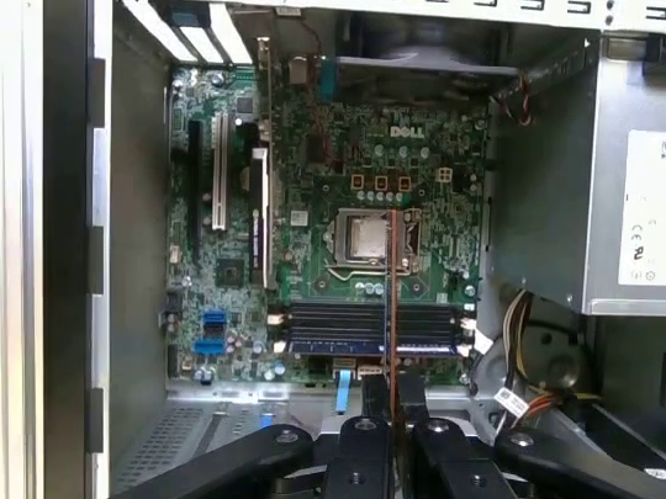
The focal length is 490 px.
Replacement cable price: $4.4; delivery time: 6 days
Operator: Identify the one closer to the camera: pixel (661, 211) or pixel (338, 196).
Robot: Pixel (661, 211).
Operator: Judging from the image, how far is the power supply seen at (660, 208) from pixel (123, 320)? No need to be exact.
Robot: About 0.31 metres.
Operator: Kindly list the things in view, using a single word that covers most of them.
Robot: Electronics
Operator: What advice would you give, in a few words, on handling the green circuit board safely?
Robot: Hold it by its edges.
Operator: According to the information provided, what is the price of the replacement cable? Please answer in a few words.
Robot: $4.4
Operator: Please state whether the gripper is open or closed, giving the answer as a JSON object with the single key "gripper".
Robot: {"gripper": "closed"}
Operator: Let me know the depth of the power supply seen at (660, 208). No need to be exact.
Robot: About 0.24 metres.
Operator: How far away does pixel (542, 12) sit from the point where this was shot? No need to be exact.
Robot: About 0.22 metres.
